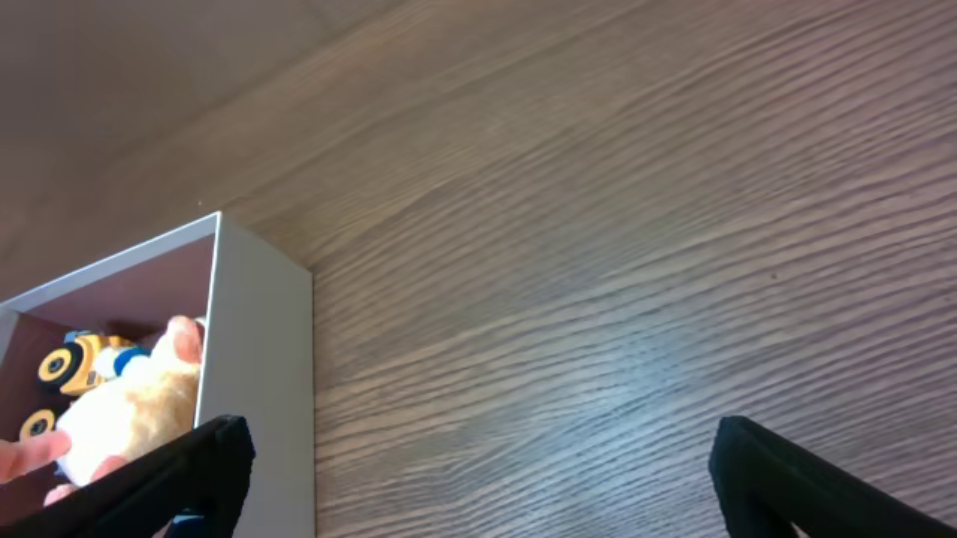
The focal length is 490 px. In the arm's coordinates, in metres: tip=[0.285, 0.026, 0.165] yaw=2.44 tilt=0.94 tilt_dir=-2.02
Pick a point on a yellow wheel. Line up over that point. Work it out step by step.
Yellow wheel: at (62, 363)
Spot straight below the gripper: (589, 487)
Error right in the picture ≈ -0.342 m
Error up in the picture ≈ 0.076 m
Picture right, in the arm's axes = (cos(yaw), sin(yaw)) = (cos(2.44), sin(2.44)) = (-0.764, 0.645)
Picture up, in the arm's axes = (-sin(yaw), cos(yaw)) = (-0.645, -0.764)
Move = error right · picture right + error up · picture up = -0.342 · (-0.764, 0.645) + 0.076 · (-0.645, -0.764) = (0.212, -0.279) m
New position = tip + move = (0.285, 0.026) + (0.212, -0.279) = (0.497, -0.253) m
Length of the move = √(0.212² + (-0.279)²) = 0.350 m
Already lined up (within 0.02 m)? 0.350 ≥ 0.02, so no
